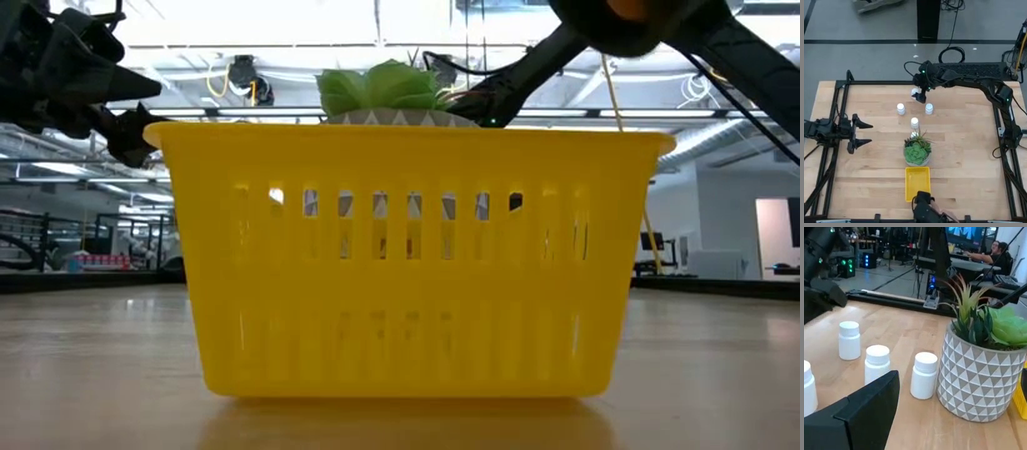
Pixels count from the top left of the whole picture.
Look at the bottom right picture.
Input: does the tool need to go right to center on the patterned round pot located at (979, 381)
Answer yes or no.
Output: yes
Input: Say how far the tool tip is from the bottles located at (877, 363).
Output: 8.8 inches
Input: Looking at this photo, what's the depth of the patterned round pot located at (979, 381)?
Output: 10.8 inches
